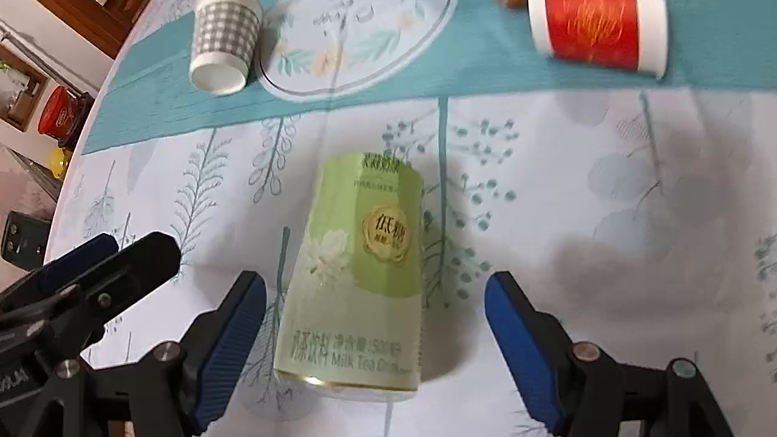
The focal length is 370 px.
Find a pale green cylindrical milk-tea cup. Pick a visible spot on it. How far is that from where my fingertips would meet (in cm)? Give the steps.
Where the fingertips would meet: pixel (378, 280), depth ≈ 12.9 cm
Pale green cylindrical milk-tea cup: pixel (359, 276), depth ≈ 14.2 cm
Ahead = object depth - fingertip depth = 14.2 - 12.9 = 1.3 cm
Right of the fingertips ≈ -0.7 cm
Down from the fingertips ≈ 0.2 cm
Straight-line distance = sqrt(ahead^2 + right^2 + down^2) = sqrt(1.3^2 + (-0.7)^2 + 0.2^2) = 1.5 cm
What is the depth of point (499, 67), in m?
0.221
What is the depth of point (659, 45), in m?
0.136
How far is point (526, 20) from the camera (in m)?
0.226
